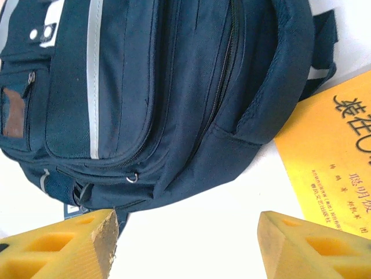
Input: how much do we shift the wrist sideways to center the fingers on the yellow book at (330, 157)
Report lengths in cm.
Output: Right by 10.2 cm.
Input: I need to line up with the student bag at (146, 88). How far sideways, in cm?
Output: Left by 3.2 cm.
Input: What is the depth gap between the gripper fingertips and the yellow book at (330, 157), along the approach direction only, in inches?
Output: Approx. 2.8 in.
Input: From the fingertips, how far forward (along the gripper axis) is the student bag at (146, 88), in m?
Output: Approx. 0.106 m.
